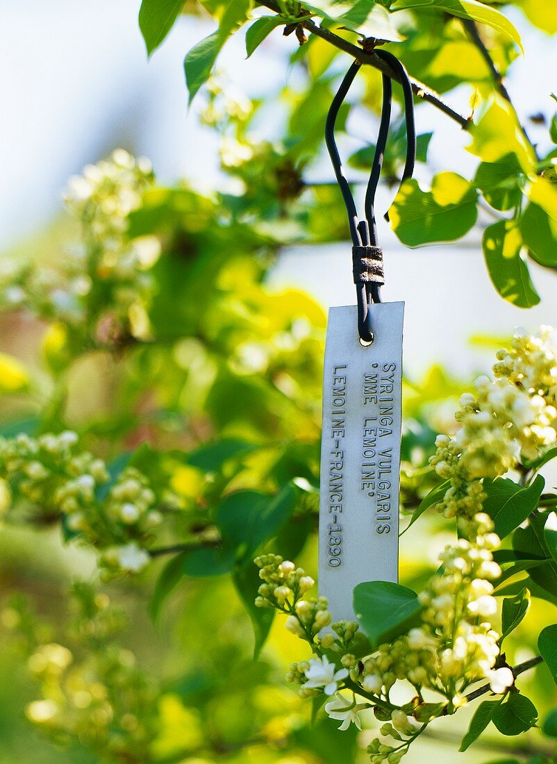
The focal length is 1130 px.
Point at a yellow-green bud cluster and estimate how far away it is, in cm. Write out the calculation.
Pixel: (446, 626)
Opposite edges: (385, 695), (496, 536)
Size in the image = √((496 − 385)² + (695 − 536)²) = 194 px
Actual size ≈ 5.8 cm
Distance from the camera = focal length × actual size / size in the image = 1130 × 5.8 / 194 = 33.8 cm
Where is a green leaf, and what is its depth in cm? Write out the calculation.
Pixel: (248, 599)
Opposite edges: (244, 565), (258, 656)
Size in the image = √((258 − 244)² + (656 − 565)²) = 92 px
Actual size ≈ 3.8 cm
Distance from the camera = focal length × actual size / size in the image = 1130 × 3.8 / 92 = 46.7 cm
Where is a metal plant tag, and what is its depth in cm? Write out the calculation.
Pixel: (360, 456)
Opposite edges: (351, 619), (374, 305)
Size in the image = √((374 − 351)² + (619 − 305)²) = 315 px
Actual size ≈ 10.7 cm
Distance from the camera = focal length × actual size / size in the image = 1130 × 10.7 / 315 = 38.4 cm
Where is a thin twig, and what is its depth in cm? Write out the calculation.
Pixel: (493, 70)
Opposite edges: (467, 18), (534, 151)
Size in the image = √((534 − 467)² + (151 − 18)²) = 149 px
Actual size ≈ 6.5 cm
Distance from the camera = focal length × actual size / size in the image = 1130 × 6.5 / 149 = 49.3 cm
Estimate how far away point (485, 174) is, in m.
0.404
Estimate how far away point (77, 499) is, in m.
0.495
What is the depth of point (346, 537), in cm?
37.9
